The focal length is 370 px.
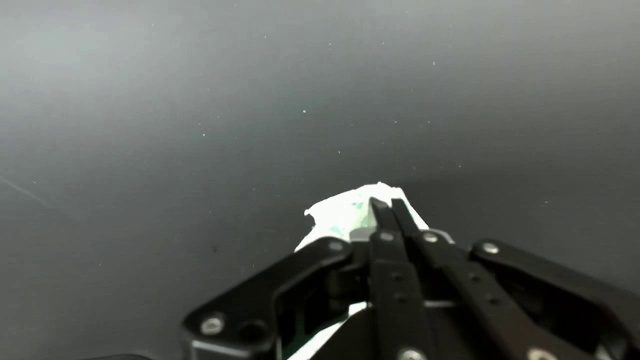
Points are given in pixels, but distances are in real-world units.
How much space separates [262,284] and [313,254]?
21 millimetres

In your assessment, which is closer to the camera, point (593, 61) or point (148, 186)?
point (593, 61)

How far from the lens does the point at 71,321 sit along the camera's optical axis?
53.2 centimetres

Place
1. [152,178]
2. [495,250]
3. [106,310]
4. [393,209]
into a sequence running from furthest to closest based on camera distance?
[106,310], [152,178], [393,209], [495,250]

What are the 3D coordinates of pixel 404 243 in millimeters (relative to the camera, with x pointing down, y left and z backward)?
(22, -29, -132)

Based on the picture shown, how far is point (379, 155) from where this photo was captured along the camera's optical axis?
16.43 inches

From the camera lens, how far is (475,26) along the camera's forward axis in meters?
0.368

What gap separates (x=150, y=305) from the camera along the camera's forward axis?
51.0cm

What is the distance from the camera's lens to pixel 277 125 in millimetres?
417

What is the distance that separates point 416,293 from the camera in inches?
3.61

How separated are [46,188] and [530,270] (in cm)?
55.1

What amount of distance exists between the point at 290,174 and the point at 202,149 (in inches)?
4.25

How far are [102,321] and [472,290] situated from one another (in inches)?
23.07

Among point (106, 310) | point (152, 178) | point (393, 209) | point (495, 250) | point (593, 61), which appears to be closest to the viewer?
point (495, 250)

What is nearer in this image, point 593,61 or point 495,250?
point 495,250

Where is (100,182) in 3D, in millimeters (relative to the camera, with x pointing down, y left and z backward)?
(0, 279, -460)

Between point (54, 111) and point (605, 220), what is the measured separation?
2.143ft

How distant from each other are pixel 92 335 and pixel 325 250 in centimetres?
57.5

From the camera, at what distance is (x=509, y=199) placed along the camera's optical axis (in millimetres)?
420

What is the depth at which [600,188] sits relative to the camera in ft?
1.338

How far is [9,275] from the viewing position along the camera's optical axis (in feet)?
1.698

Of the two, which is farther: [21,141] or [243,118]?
[21,141]

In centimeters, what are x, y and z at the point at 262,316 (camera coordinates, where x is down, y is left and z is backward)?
(3.3, 1.5, -8.9)
